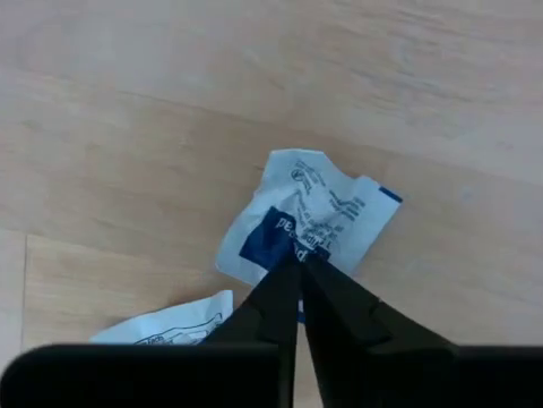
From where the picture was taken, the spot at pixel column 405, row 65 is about 9.5 centimeters away.
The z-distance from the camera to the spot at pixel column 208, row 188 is 10.3 centimeters.
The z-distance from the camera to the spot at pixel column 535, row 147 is 10.0 centimeters.
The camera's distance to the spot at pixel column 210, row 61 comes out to 9.5 centimeters.
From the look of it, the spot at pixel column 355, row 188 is 10.1 centimeters from the camera.
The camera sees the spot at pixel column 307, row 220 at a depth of 10.3 centimeters.
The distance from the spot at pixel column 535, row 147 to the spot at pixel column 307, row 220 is 6.4 centimeters.
